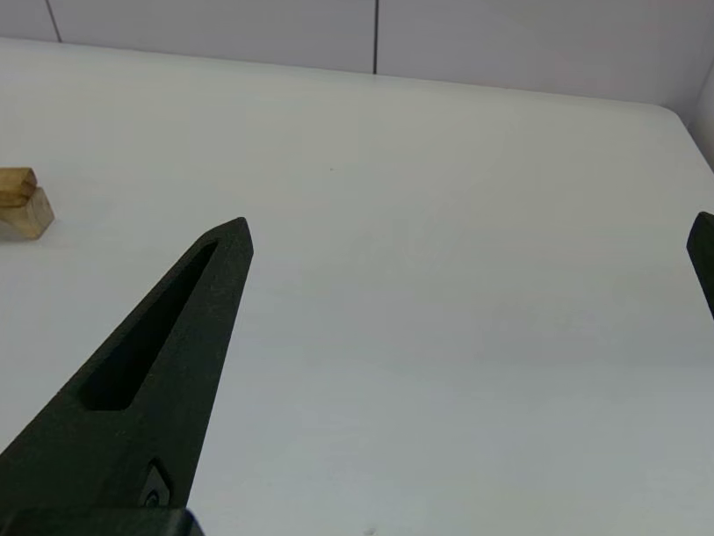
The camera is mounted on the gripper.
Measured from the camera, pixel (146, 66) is 670 millimetres away.
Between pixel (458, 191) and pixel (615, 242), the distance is 134 millimetres.
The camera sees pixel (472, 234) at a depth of 432 millimetres.
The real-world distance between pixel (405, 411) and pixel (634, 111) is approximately 491 millimetres.
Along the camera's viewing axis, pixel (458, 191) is 477 millimetres out.
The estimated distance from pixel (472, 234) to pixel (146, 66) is 454 millimetres.
